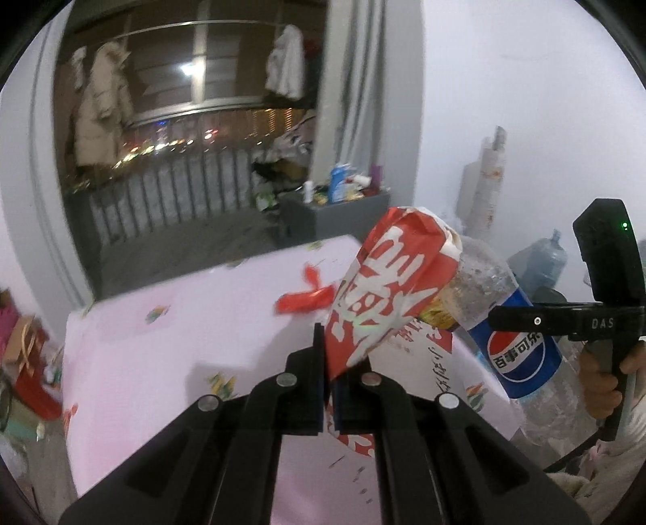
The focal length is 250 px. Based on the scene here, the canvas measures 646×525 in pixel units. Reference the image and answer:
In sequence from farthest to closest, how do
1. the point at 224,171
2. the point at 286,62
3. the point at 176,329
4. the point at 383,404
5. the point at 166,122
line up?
the point at 224,171 > the point at 166,122 > the point at 286,62 > the point at 176,329 > the point at 383,404

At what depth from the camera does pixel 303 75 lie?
139.8 centimetres

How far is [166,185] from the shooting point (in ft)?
6.077

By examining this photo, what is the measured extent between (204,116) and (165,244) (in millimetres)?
1200

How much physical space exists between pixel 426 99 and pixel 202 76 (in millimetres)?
1946

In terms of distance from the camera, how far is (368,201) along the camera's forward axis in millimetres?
1254

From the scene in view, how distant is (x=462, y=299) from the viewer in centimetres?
17.0

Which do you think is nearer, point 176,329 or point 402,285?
point 402,285

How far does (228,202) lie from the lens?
7.404 feet

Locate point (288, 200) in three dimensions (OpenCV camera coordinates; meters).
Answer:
(-0.172, -0.375, 1.234)

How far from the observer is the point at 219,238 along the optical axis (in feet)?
5.898

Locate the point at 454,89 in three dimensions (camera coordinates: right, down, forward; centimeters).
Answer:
(81.3, -112.8, 104.3)

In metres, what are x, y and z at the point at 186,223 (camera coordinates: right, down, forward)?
(-1.288, -0.482, 2.079)

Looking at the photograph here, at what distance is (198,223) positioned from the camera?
2.074 metres

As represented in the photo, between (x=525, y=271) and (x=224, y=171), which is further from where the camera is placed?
(x=224, y=171)

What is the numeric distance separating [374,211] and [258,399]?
1.360 meters

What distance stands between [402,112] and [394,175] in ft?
1.336

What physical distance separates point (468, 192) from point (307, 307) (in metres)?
1.593

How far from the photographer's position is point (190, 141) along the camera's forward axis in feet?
5.847

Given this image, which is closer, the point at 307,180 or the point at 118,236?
the point at 307,180

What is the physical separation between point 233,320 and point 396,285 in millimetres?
366

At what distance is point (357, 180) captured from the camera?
4.253 feet

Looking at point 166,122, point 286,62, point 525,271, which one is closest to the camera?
point 525,271
